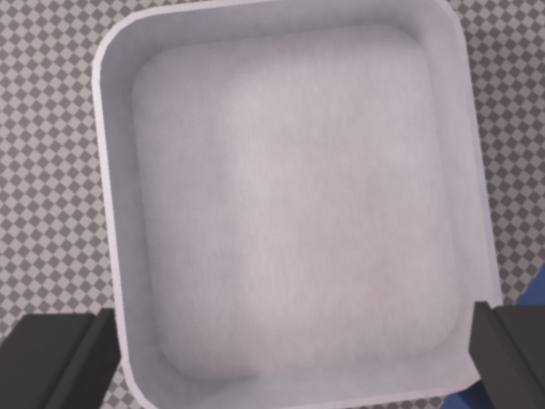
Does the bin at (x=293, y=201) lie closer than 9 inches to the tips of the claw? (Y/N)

N.

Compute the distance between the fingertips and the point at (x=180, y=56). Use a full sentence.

From the end effector fingertips to the point at (x=180, y=56) it is 16.8 inches.

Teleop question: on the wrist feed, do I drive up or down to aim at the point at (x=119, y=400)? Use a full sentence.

In this camera frame, the fingers aim at the point at (x=119, y=400) once they move down.

